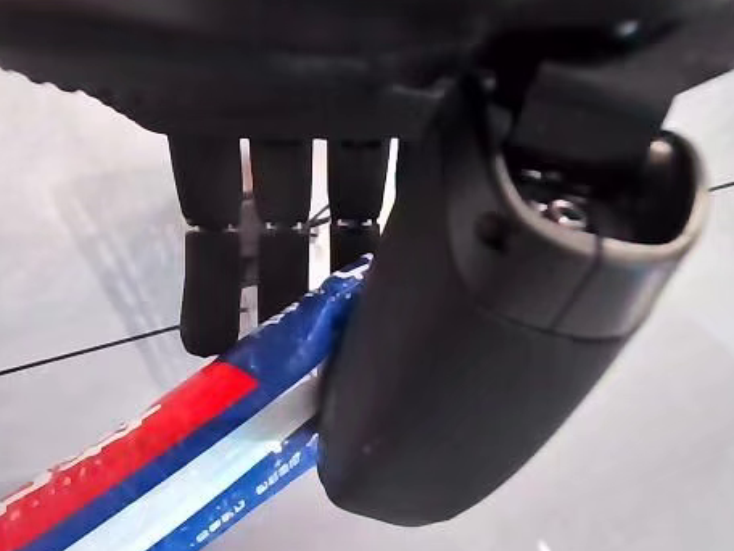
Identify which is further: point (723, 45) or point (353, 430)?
point (353, 430)

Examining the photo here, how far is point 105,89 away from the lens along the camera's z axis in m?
0.06

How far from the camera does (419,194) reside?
64 mm

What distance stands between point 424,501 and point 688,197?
0.06 metres

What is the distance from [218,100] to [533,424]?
0.06 meters

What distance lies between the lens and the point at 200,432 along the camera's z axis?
0.09 m

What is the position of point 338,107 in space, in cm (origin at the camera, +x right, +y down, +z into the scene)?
(-0.4, -2.1, 6.2)

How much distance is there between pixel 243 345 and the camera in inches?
4.01

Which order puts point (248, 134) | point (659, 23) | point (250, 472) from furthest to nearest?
point (250, 472) > point (248, 134) > point (659, 23)

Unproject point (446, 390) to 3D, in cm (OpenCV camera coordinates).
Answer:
(1.1, 1.6, 6.7)

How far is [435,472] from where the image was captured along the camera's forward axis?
0.252 ft

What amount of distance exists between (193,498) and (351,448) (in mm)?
34

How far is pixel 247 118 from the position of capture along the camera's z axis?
0.07 m

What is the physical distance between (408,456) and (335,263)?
2.90 inches

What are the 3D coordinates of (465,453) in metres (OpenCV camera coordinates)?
(0.015, 0.027, 0.073)

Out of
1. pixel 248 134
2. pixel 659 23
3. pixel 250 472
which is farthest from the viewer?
pixel 250 472

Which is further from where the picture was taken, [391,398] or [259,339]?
[259,339]

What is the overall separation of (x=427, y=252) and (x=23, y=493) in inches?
3.45

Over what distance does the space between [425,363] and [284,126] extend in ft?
0.13

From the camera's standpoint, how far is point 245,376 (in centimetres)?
9.7

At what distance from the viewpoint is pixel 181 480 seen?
0.09 metres

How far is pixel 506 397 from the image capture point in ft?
0.22

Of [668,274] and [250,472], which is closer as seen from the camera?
[668,274]
